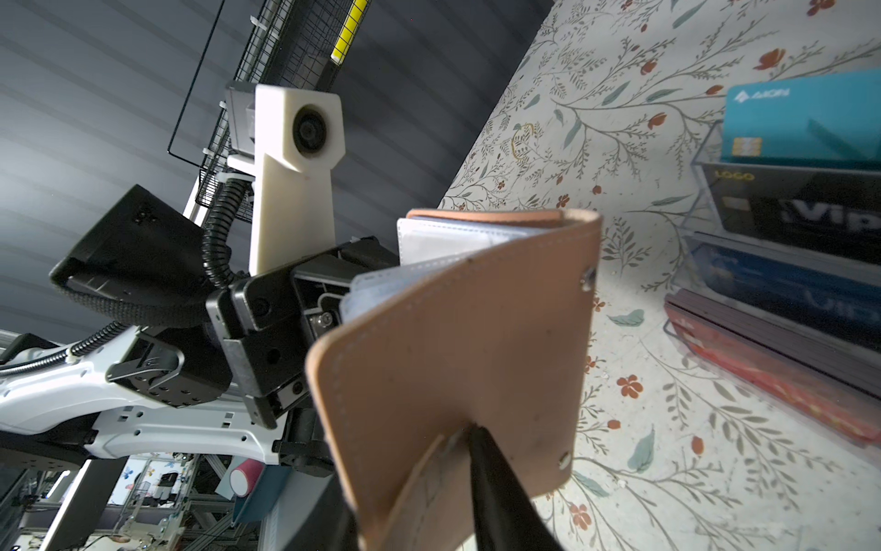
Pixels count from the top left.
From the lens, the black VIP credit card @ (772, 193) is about 14 cm away.
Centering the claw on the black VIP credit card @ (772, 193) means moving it 16 cm right and 5 cm up.
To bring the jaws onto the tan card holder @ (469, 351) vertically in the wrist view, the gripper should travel 4 cm up.
